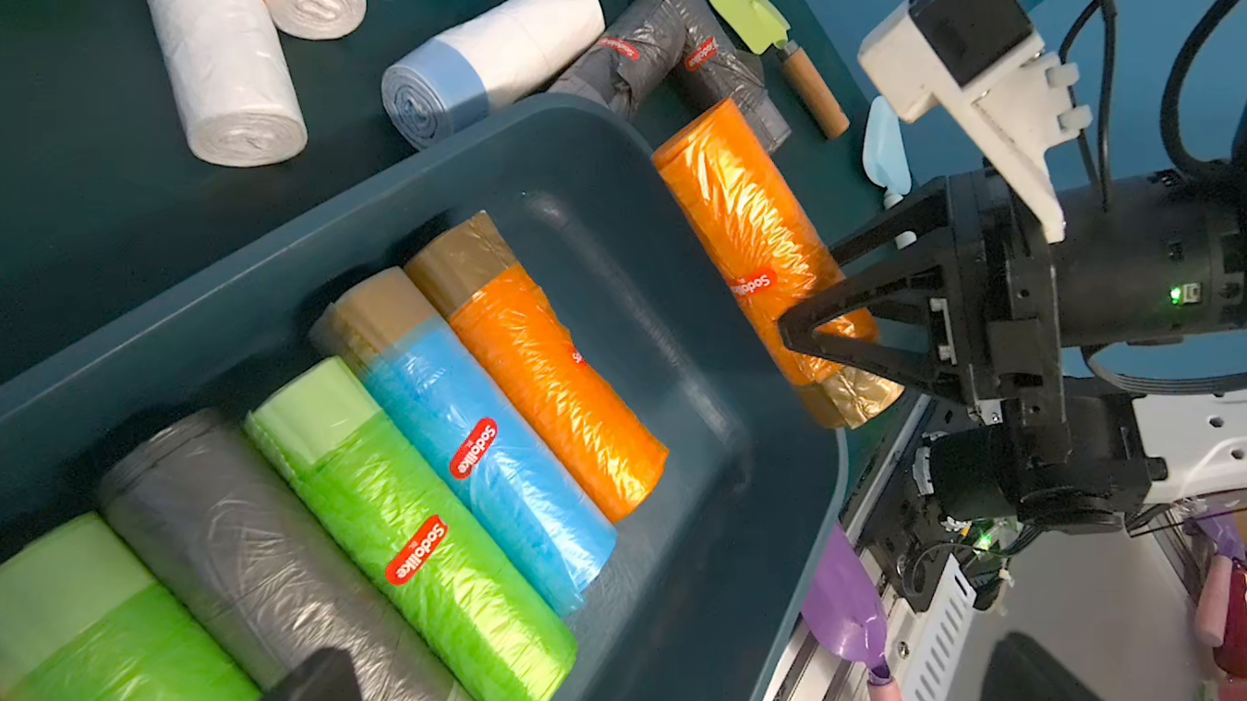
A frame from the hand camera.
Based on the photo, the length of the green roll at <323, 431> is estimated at 143 millimetres.
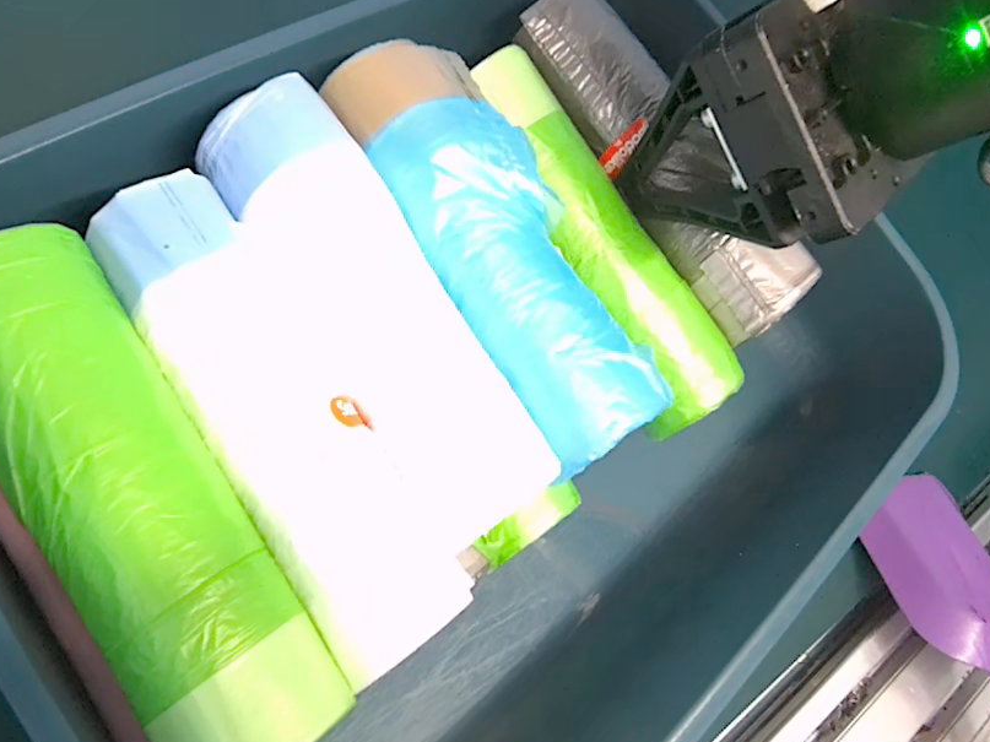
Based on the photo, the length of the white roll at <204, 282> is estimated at 141 millimetres.
